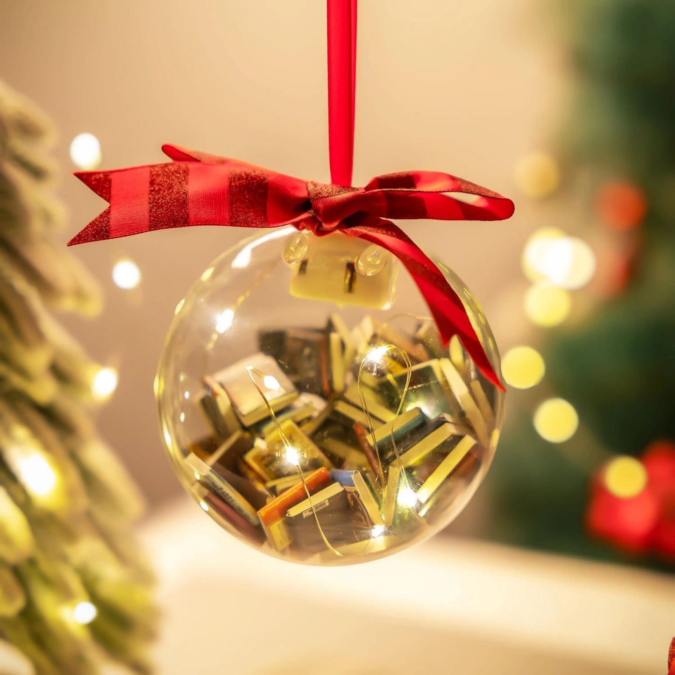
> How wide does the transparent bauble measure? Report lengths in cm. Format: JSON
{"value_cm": 10.0}
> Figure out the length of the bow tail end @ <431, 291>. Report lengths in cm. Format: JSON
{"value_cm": 5.8}
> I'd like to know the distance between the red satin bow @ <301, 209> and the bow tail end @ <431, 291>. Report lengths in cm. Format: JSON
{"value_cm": 4.9}
